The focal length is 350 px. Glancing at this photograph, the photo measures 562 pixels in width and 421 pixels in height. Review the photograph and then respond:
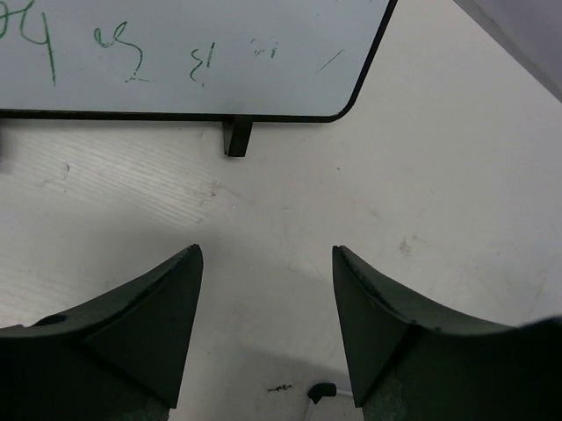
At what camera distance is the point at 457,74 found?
0.36m

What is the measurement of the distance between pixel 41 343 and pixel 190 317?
82 millimetres

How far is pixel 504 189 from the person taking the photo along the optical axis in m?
0.39

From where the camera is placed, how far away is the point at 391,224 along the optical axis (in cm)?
32.6

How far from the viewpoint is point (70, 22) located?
0.548 feet

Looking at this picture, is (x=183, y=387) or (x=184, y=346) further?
(x=183, y=387)

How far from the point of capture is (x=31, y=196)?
0.21 metres

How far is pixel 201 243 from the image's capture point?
255 millimetres

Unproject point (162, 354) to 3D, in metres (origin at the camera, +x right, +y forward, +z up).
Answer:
(-0.033, 0.096, -0.039)

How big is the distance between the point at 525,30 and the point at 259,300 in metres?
0.43

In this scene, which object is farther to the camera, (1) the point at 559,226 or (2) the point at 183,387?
(1) the point at 559,226

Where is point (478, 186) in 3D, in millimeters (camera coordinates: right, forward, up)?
(217, 374, 31)

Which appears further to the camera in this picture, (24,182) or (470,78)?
(470,78)

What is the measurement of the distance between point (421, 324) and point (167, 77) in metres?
0.19

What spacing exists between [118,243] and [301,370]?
180 millimetres

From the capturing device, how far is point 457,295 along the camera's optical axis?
36.5cm

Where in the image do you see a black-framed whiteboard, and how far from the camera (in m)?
(193,53), 0.197 m

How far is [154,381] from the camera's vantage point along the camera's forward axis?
0.09 metres
